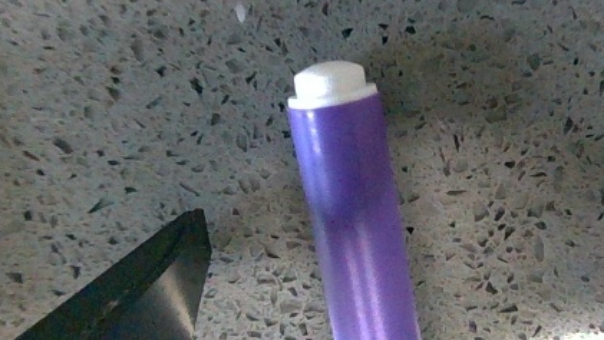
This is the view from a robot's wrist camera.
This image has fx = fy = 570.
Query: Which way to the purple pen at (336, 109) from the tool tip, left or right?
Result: left
